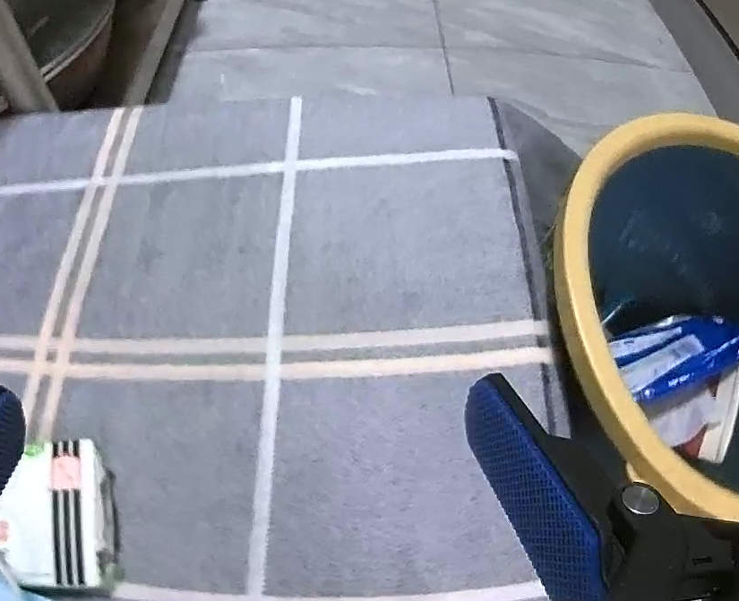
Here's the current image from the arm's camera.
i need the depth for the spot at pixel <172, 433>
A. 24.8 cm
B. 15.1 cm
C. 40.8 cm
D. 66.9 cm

A

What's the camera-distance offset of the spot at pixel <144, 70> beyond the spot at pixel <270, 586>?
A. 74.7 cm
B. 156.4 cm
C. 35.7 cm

C

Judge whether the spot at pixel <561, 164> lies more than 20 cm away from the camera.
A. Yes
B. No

A

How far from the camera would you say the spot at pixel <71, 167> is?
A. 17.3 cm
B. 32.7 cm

B

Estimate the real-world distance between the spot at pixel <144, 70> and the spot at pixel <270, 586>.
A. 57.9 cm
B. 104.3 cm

A

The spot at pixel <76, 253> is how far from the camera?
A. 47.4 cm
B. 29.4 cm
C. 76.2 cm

B

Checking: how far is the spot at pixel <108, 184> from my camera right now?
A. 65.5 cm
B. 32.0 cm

B

